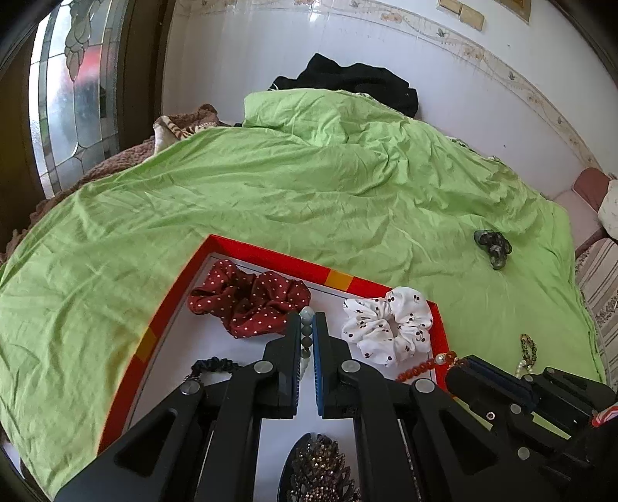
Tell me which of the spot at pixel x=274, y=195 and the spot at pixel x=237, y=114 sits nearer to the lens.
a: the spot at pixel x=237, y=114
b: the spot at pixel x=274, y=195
b
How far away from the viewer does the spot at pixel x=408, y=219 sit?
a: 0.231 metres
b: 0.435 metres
b
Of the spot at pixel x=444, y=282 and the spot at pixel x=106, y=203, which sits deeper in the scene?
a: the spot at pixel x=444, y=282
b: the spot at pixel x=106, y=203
a
